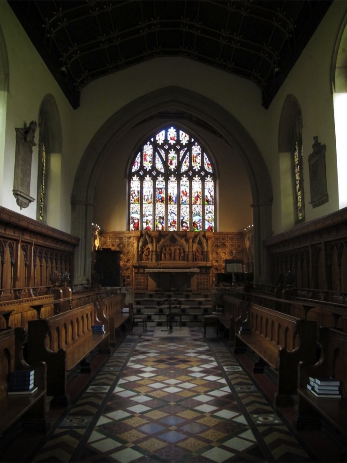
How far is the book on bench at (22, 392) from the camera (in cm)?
337.4
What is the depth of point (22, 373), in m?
3.402
